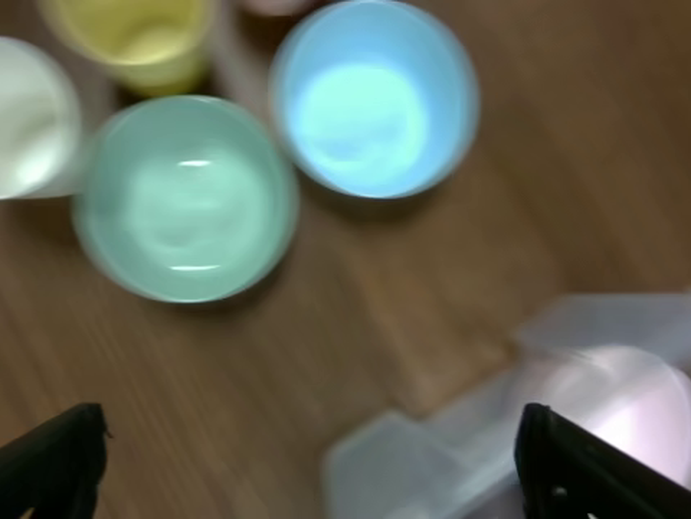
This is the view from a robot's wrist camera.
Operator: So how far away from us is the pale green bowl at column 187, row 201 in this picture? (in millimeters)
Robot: 315 millimeters.
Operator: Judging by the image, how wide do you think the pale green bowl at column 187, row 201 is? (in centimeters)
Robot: 13.1 centimeters.
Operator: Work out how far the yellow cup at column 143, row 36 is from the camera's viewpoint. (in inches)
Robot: 12.2 inches.
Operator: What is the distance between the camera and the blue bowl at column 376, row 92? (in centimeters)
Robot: 32.8 centimeters.
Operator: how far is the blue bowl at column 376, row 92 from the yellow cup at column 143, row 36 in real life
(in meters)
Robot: 0.162 meters.
